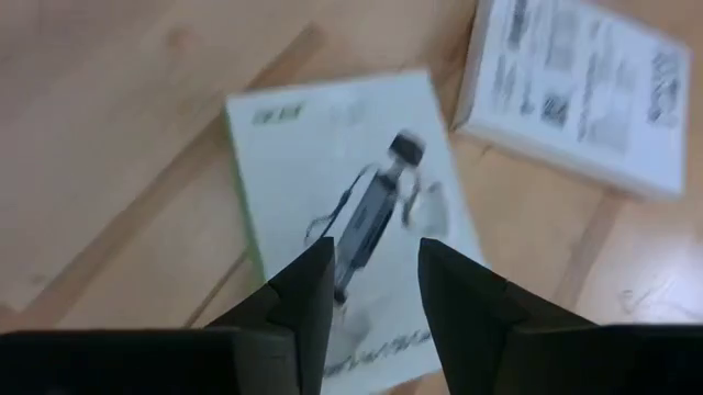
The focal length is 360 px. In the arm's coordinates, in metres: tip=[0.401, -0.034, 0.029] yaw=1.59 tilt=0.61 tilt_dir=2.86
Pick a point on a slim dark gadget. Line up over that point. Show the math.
Slim dark gadget: at (352, 219)
Going straight down, the gripper lands at: (366, 259)
Gap right in the image ≈ -0.006 m
Gap up in the image ≈ 0.013 m
Image right, in the arm's axes = (cos(yaw), sin(yaw)) = (cos(1.59), sin(1.59)) = (-0.019, 1.000)
Image up, in the arm's axes = (-sin(yaw), cos(yaw)) = (-1.000, -0.019)
Move = gap right × image right + gap up × image up = -0.006 × (-0.019, 1.000) + 0.013 × (-1.000, -0.019) = (-0.013, -0.006) m
Goal = tip + move = (0.401, -0.034) + (-0.013, -0.006) = (0.388, -0.040) m
Length of the move = √((-0.013)² + (-0.006)²) = 0.014 m
Already lined up (within 0.02 m)? 0.014 < 0.02, so yes
